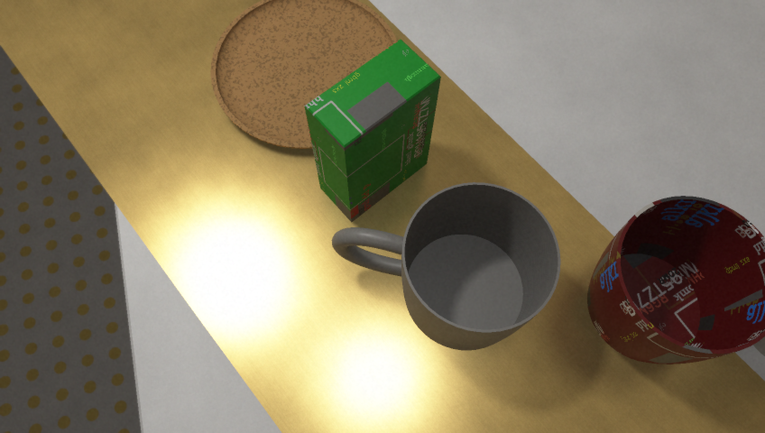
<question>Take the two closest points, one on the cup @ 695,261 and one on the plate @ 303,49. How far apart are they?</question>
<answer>Approx. 6.6 inches</answer>
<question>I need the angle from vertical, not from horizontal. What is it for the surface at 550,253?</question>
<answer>Approx. 1 deg</answer>
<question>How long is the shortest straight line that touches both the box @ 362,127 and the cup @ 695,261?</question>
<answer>Approx. 4.7 inches</answer>
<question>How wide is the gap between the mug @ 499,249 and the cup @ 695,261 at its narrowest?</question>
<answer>Approx. 1.1 inches</answer>
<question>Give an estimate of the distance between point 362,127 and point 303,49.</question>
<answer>Approx. 6.4 inches</answer>
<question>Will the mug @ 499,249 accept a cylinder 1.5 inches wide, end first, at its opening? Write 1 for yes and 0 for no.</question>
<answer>1</answer>
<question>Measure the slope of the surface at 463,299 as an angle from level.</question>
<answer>Approx. 0 deg</answer>
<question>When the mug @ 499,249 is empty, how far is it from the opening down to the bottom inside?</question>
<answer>Approx. 2.6 inches</answer>
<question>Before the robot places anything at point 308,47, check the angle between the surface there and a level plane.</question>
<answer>Approx. 0 deg</answer>
